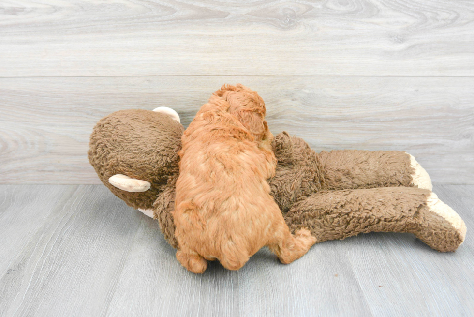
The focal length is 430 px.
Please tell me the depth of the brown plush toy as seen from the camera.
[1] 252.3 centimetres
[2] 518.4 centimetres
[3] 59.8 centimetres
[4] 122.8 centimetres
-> 3
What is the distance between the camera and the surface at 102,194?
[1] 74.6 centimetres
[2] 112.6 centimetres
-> 1
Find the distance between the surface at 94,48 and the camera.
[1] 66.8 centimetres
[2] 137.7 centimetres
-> 1
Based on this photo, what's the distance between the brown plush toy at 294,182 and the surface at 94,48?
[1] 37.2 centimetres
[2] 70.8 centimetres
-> 1
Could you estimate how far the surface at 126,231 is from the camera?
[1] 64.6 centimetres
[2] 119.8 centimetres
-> 1
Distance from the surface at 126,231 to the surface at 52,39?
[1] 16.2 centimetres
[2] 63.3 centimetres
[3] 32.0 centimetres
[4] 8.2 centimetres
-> 3
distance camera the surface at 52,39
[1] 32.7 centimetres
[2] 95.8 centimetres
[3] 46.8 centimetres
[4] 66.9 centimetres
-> 4
